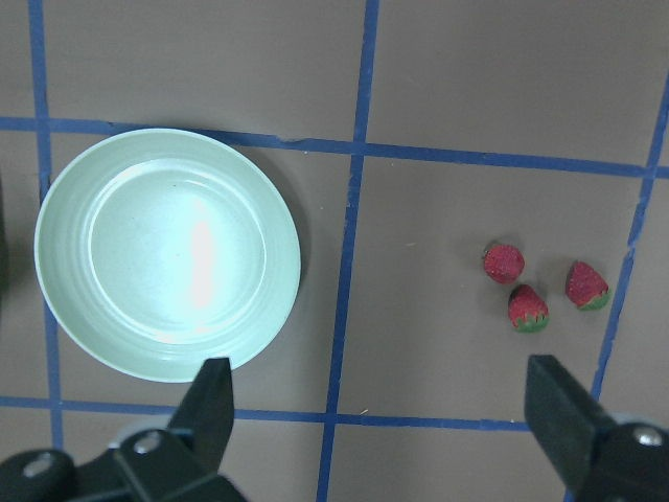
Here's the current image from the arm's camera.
Q: What are the coordinates, in centimeters, of the red berry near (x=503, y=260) in a camera-centered frame with axes x right, y down, z forward?
A: (12.6, 0.9, 38.6)
